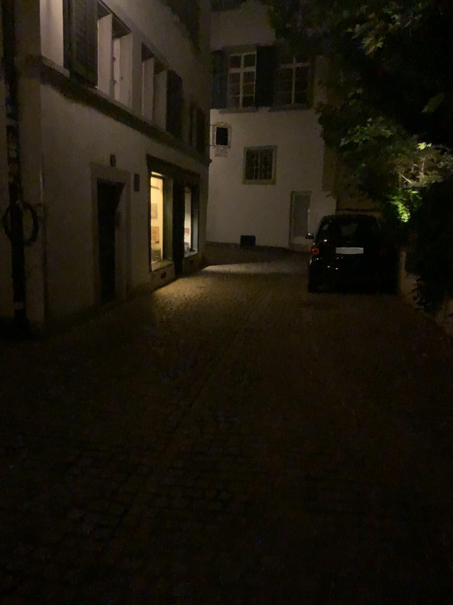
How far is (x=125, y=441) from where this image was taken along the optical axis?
3340 mm

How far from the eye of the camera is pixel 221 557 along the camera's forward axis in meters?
2.24

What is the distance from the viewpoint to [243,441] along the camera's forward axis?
3.39 metres

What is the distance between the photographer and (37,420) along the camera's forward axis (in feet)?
11.7

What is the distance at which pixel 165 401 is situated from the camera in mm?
4066

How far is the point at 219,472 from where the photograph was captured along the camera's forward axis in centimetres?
299

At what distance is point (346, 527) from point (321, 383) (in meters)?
2.15

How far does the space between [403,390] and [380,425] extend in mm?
853

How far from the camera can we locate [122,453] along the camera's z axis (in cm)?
318

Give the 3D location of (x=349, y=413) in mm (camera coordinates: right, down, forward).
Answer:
(946, 900, 3857)

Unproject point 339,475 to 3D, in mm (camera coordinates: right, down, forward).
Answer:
(671, 1050, 2959)

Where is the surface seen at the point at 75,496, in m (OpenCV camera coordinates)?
(-0.80, 1.07, 2.69)

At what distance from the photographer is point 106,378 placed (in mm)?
4527

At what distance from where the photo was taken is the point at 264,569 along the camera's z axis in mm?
2182
